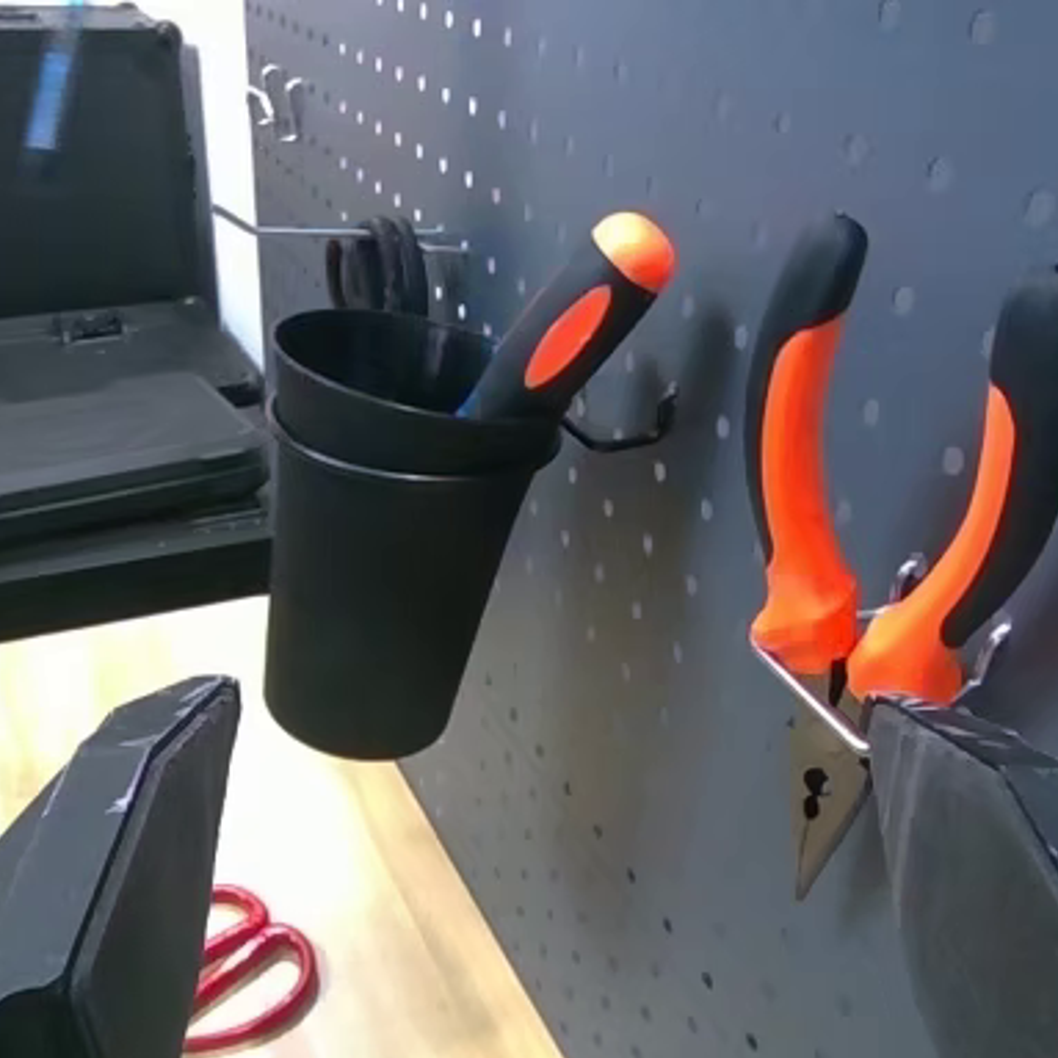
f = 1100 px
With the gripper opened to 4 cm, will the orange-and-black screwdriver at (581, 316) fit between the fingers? yep
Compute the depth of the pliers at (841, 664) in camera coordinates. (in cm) approx. 22.7 cm
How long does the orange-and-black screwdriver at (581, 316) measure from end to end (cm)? approx. 6.1 cm
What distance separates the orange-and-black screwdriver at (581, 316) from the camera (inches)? approx. 10.6 in
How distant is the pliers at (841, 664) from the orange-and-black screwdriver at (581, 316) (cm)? approx. 10.7 cm
